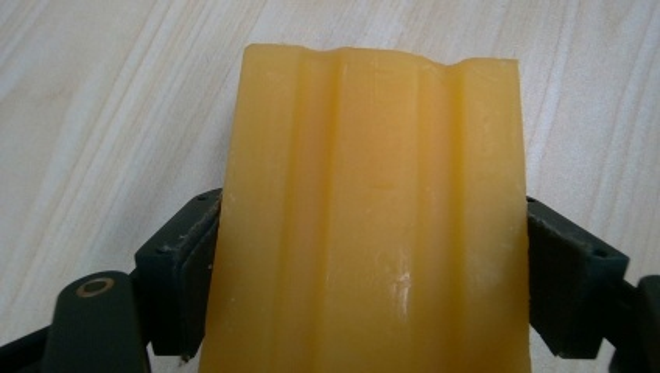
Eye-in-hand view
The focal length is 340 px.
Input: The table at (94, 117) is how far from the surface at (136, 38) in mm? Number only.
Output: 33
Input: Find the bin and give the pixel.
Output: Can't see any bin.
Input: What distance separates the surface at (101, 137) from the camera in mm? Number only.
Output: 116
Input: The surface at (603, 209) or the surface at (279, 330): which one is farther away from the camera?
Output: surface at (603, 209)
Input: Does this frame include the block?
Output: Yes.
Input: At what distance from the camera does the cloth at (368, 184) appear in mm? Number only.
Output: No cloth visible.
